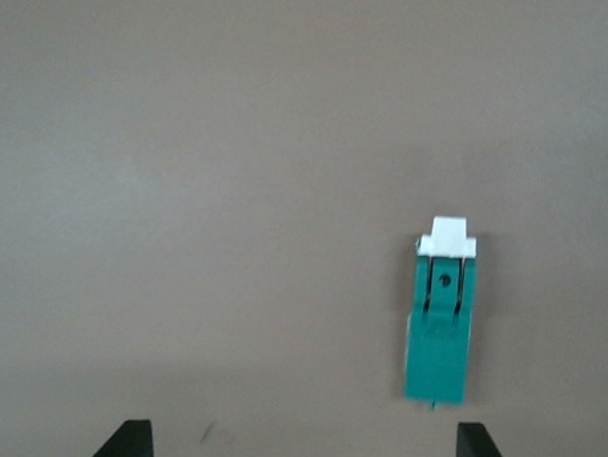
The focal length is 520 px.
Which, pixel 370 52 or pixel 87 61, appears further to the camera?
pixel 87 61

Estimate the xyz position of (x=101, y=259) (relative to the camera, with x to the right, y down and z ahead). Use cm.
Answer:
(-17.4, 2.7, 45.6)

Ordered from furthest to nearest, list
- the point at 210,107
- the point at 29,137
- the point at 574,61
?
the point at 29,137, the point at 210,107, the point at 574,61

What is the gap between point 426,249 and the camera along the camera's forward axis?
357 mm

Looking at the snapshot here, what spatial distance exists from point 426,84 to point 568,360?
243 millimetres

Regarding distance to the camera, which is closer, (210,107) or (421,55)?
(421,55)

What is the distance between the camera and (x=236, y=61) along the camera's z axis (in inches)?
17.54

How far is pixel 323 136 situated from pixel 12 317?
12.53 inches

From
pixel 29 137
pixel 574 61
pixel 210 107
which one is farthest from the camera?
pixel 29 137

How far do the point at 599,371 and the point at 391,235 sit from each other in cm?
19.0

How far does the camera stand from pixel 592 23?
392 millimetres

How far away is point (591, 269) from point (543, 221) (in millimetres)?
51

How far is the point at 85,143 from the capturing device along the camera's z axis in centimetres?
46.6

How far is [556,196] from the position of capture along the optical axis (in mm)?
388

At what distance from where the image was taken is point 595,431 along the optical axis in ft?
1.212

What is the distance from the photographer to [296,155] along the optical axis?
430mm

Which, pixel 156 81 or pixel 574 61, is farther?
pixel 156 81

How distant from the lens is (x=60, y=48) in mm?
477

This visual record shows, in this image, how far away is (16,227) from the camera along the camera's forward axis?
0.474 metres

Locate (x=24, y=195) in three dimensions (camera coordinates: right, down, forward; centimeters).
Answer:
(-24.8, -2.9, 47.4)

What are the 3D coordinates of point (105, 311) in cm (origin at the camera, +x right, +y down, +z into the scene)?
(-17.0, 7.2, 45.2)

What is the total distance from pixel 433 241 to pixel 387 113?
4.75 inches

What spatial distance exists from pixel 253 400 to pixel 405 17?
335 mm
